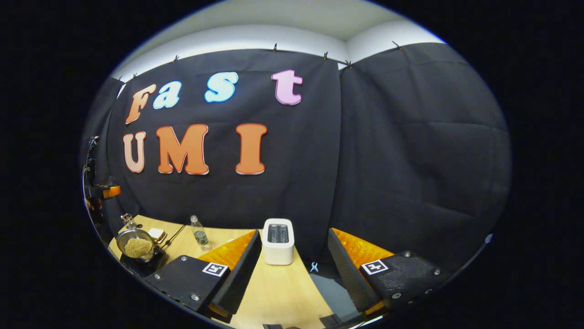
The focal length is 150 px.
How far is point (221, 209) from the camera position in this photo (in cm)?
88.6

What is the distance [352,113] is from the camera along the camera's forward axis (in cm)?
82.6

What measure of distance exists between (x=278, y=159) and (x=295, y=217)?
468 millimetres

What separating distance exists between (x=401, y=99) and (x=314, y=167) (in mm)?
715

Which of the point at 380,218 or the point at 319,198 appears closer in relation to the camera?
the point at 380,218

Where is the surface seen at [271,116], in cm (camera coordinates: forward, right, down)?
(81.1, -10.2, -41.5)

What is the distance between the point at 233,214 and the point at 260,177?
0.33 meters

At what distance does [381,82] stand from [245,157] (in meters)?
0.98

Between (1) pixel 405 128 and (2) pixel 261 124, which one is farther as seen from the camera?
(2) pixel 261 124

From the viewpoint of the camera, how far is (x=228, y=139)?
2.558 ft

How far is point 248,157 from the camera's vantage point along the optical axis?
2.720ft

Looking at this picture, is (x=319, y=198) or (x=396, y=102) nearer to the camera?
(x=396, y=102)

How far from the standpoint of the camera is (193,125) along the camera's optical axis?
0.69 metres

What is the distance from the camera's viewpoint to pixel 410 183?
0.56 metres

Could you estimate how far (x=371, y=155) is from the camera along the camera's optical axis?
2.482 ft

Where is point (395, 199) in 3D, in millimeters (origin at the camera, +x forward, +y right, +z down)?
(638, 557, 125)

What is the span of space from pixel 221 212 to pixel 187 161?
0.43 meters

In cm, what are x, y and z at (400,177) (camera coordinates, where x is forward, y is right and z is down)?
(61.2, 56.8, -0.8)

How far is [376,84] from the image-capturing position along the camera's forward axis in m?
0.63

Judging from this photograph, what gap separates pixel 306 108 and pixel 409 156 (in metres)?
0.67

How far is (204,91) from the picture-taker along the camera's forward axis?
2.159 ft
